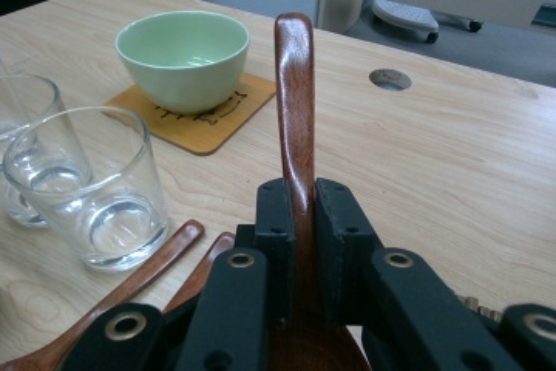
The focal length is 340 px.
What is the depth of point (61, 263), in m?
0.23
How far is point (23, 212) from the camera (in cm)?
23.3
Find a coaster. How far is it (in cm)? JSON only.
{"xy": [196, 132], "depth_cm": 31.6}
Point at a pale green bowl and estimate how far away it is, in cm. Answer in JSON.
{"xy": [181, 48], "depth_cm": 36.0}
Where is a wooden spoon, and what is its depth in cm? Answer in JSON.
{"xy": [144, 274], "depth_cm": 21.5}
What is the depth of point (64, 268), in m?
0.22
